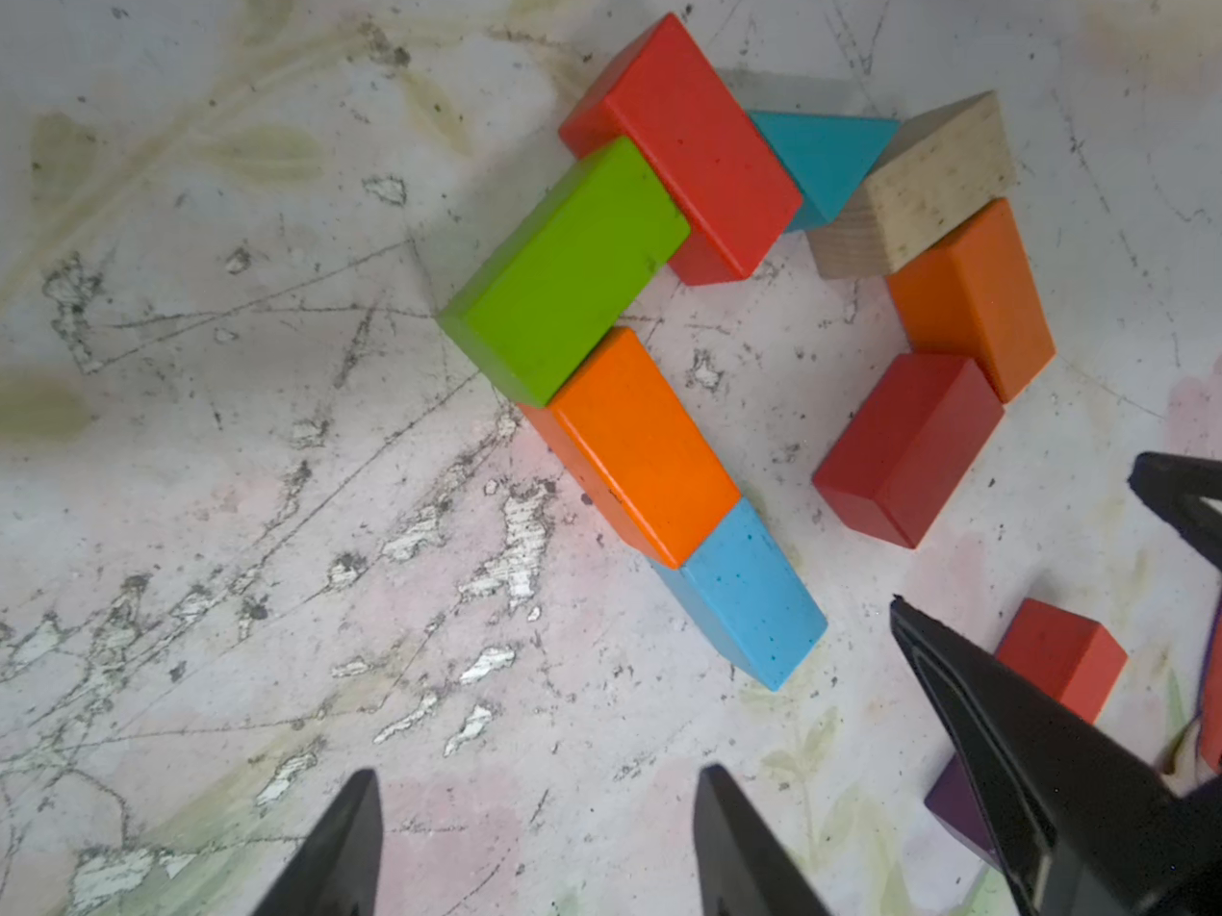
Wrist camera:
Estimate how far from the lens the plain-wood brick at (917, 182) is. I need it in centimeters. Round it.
20 centimeters
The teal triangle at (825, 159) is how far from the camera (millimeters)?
181 millimeters
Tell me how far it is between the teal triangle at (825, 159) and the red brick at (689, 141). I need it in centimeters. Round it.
4 centimeters
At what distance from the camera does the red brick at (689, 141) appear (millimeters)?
165 millimeters
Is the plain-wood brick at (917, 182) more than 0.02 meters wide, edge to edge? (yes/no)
Yes
